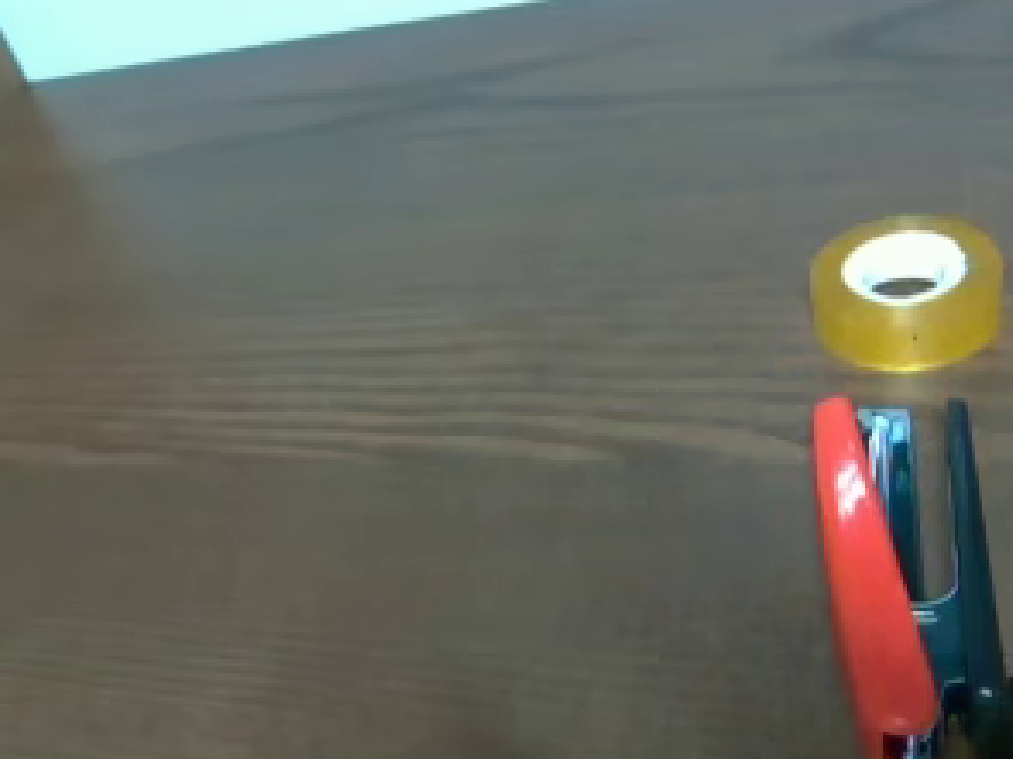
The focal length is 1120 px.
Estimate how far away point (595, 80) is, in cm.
52.9
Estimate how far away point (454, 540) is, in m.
0.327
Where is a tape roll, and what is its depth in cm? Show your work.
Position in the image: (908, 273)
Edges: (812, 293), (1000, 293)
Size in the image = 1000 - 812 = 188 px
Actual size ≈ 5.3 cm
Distance from the camera = focal length * actual size / size in the image = 1120 * 5.3 / 188 = 31.6 cm
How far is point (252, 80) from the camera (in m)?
0.647
